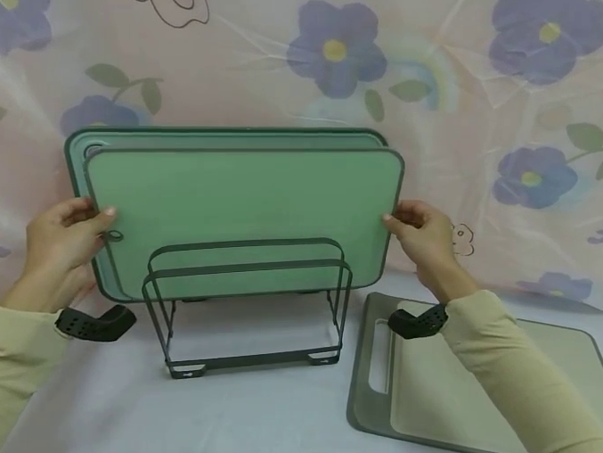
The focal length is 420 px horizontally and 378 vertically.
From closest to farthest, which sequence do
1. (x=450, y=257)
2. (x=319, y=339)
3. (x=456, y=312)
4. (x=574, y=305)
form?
(x=456, y=312) → (x=450, y=257) → (x=319, y=339) → (x=574, y=305)

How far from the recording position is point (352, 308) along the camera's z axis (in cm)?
69.2

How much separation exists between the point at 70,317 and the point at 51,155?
0.250m

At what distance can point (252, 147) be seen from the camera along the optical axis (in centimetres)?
50.0

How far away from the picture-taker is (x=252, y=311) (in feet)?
2.229

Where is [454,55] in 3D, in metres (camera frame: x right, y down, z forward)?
(0.167, -0.207, 0.438)

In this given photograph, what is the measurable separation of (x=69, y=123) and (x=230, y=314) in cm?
37.7

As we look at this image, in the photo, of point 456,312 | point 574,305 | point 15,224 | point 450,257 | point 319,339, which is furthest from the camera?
point 574,305

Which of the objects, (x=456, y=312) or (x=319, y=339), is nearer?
(x=456, y=312)

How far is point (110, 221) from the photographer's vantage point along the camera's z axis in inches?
18.12

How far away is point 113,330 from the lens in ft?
1.283

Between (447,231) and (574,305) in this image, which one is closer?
(447,231)

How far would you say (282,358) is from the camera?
603 millimetres

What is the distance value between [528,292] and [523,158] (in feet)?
1.035

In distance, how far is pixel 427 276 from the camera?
1.436 ft

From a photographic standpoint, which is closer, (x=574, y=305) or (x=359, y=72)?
(x=359, y=72)

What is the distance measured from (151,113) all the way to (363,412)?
1.784 feet

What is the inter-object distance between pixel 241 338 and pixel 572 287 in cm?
53.5

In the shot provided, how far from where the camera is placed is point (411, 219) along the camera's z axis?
0.529 m

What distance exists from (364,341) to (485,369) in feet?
0.865

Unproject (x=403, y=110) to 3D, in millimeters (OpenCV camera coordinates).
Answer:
(129, -161, 508)

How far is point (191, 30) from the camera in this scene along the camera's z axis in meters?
0.498

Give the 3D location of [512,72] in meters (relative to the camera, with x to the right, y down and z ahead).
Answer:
(0.227, -0.184, 0.430)
